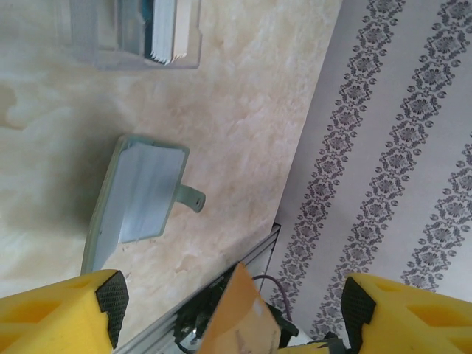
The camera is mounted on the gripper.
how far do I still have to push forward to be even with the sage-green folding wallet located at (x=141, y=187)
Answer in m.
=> 0.162 m.
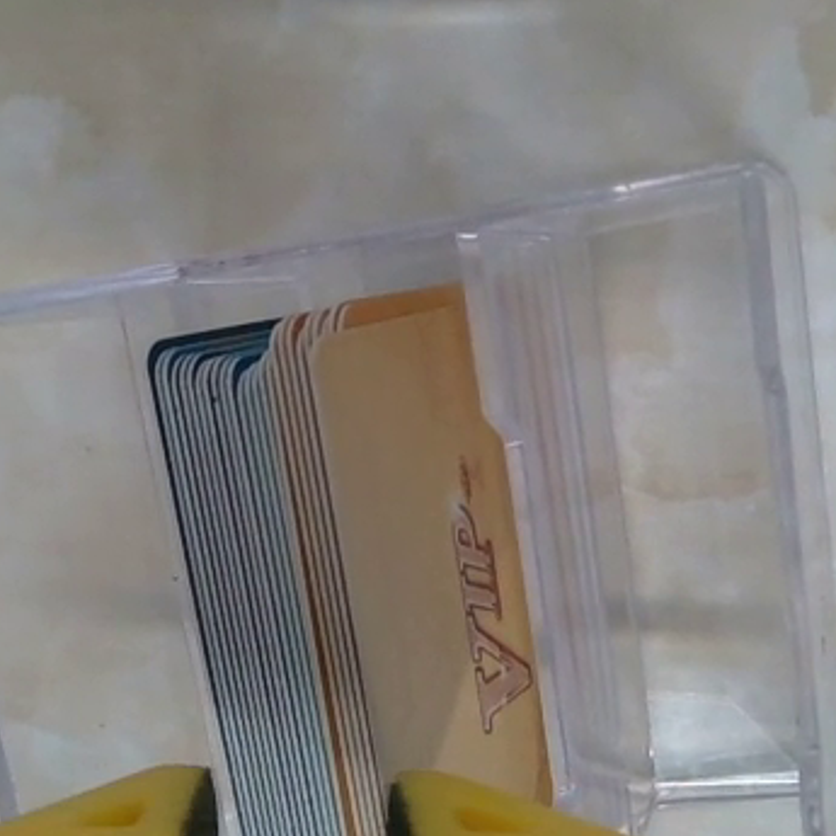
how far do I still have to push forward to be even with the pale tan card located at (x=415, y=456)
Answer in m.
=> 0.025 m.
